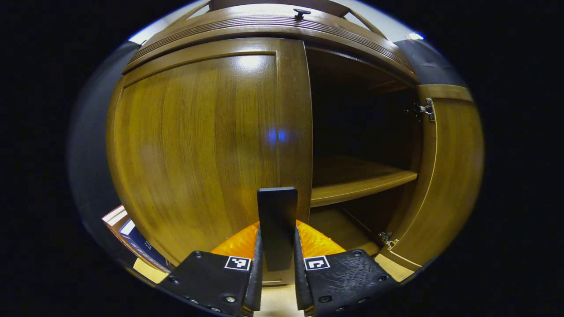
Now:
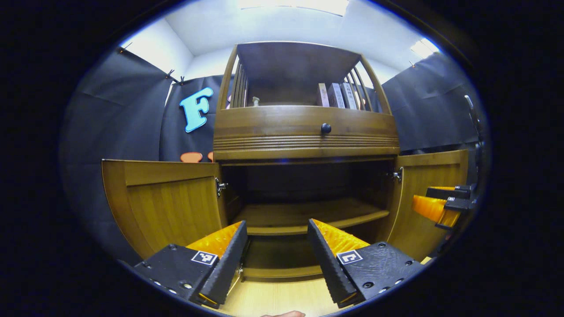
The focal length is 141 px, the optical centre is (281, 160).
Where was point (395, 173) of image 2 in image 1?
[421, 108]
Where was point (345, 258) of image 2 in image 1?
on the gripper
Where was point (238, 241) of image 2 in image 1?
on the gripper
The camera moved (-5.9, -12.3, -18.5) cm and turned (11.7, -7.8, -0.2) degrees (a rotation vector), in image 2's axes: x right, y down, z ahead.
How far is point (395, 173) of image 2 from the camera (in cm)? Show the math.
Same point in image 1: (421, 108)
Lens distortion: too large to triangulate
Depth: about 29.5 cm
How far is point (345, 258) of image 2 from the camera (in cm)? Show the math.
Same point in image 1: it moves with the camera, so can't triangulate
Depth: about 5.5 cm
